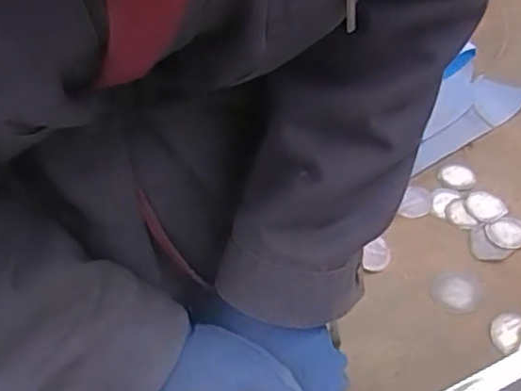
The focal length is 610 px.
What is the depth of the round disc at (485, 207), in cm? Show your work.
Edge pixels: (464, 207), (506, 207)
Physical size: about 11.2 cm
Apparent size = 506 - 464 = 42 px
Distance from the camera = focal length * physical size / apparent size = 610 * 11.2 / 42 = 162.7 cm
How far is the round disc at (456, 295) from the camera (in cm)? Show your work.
Edge pixels: (431, 291), (480, 291)
Physical size: about 11.6 cm
Apparent size = 480 - 431 = 49 px
Distance from the camera = focal length * physical size / apparent size = 610 * 11.6 / 49 = 144.4 cm
